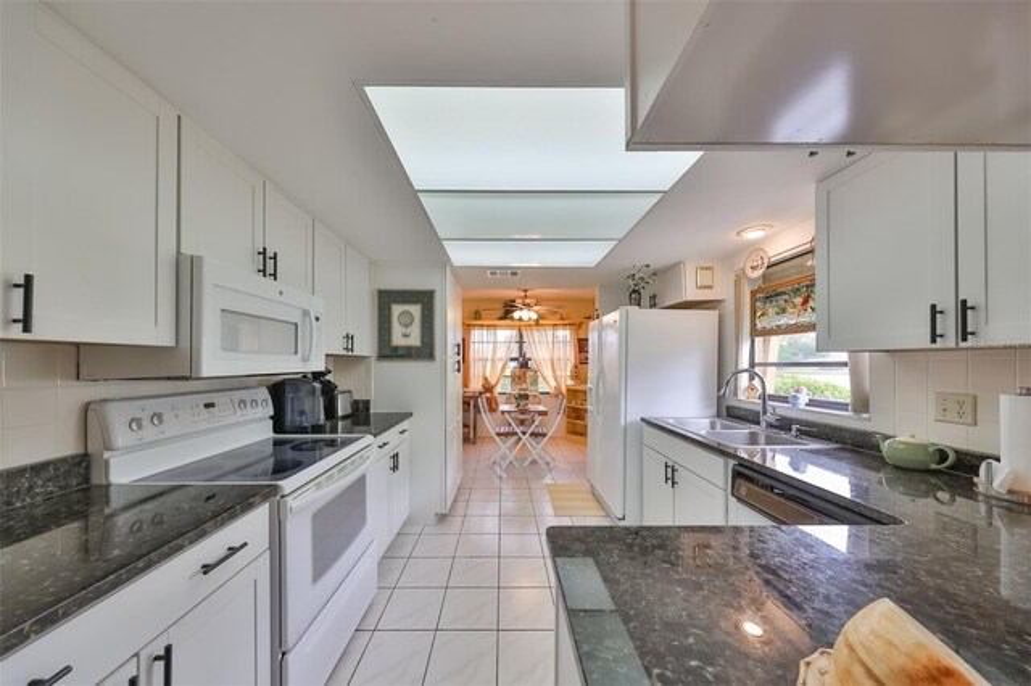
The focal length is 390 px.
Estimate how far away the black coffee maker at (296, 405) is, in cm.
206.1
